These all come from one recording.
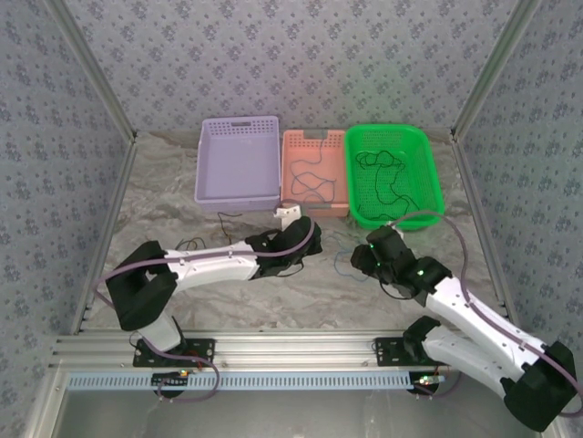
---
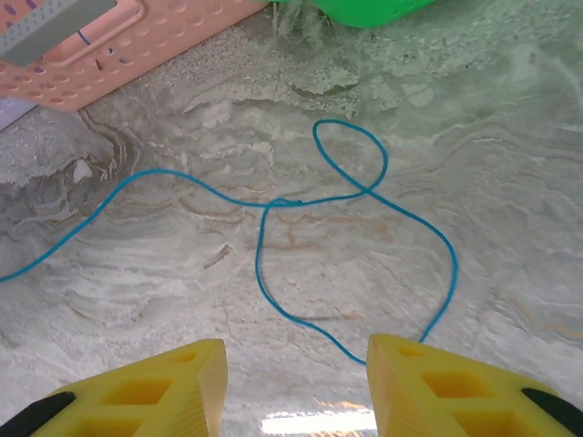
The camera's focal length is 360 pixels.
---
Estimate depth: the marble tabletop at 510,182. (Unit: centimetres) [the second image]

about 16.1 cm

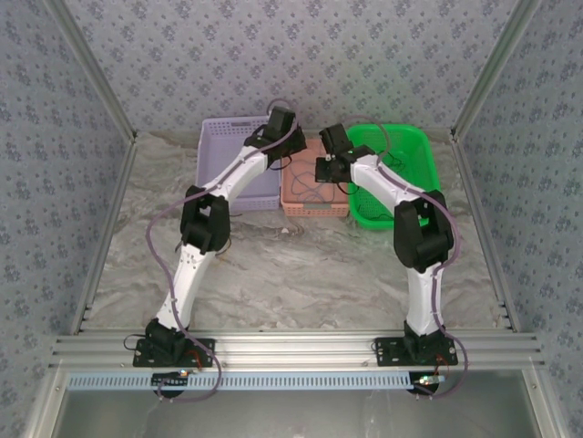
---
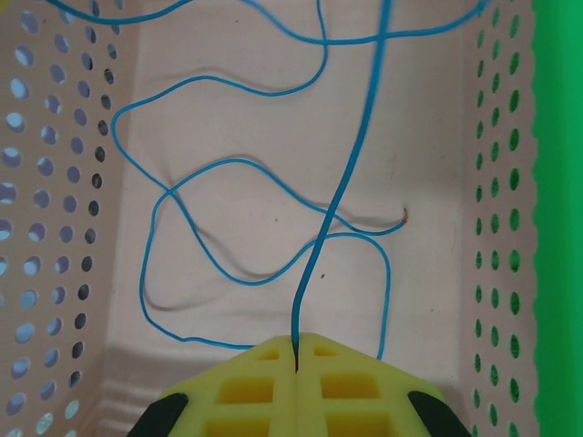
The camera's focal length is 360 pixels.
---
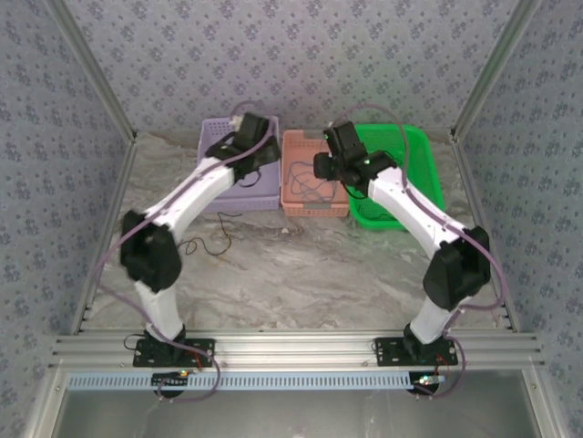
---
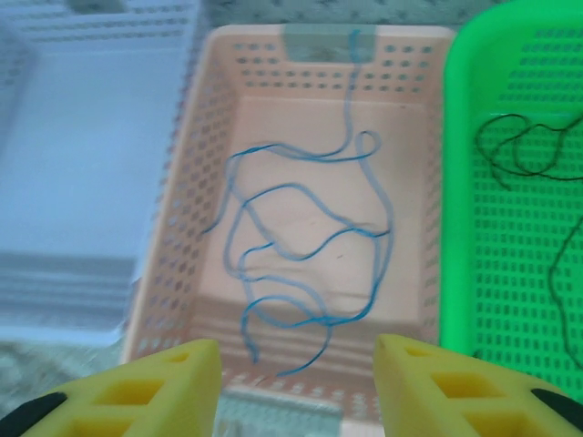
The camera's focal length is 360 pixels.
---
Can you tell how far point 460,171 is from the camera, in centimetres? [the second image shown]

about 17.0 cm

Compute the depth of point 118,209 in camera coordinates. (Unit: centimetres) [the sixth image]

about 35.8 cm

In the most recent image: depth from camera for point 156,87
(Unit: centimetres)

about 39.8 cm

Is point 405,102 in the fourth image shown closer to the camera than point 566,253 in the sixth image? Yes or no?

yes

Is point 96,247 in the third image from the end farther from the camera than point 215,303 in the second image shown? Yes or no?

no

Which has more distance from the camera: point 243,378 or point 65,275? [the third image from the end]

point 65,275

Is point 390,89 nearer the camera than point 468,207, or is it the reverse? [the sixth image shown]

point 468,207

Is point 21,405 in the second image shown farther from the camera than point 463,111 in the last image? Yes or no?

yes

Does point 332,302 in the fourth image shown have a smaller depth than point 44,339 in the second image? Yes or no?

yes

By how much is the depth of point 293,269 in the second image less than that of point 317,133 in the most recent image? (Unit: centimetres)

14.9 cm

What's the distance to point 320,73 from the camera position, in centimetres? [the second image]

about 20.3 cm

